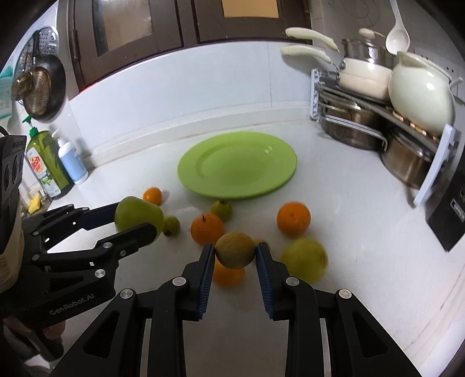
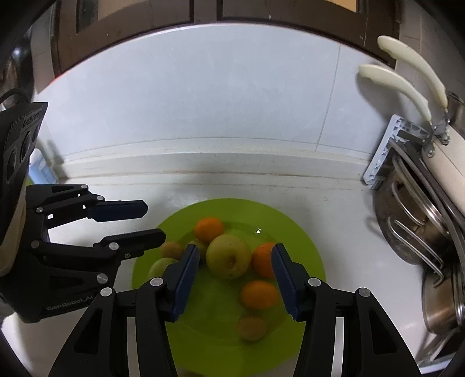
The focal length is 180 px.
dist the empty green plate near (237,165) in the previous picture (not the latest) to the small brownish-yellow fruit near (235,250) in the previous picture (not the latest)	23.5 centimetres
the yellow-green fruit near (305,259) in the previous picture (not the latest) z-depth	14.5 centimetres
